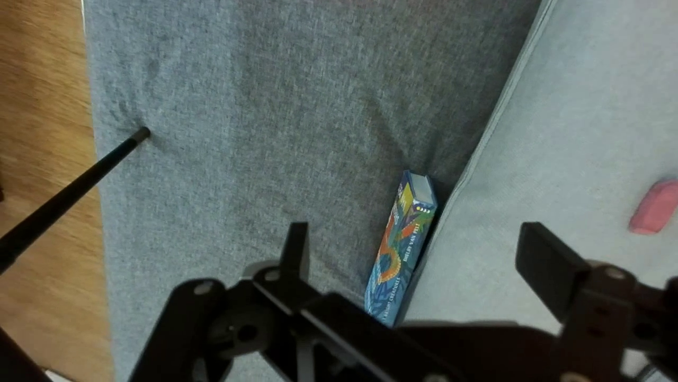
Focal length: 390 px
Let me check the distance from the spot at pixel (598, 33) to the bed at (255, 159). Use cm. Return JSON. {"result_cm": 50.3}
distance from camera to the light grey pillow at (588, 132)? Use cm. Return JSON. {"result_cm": 34.1}
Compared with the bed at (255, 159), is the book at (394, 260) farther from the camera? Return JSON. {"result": false}
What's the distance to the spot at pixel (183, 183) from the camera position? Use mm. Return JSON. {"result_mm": 733}
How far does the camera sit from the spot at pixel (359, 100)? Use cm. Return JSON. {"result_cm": 57.4}
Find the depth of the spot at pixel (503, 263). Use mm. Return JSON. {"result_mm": 419}
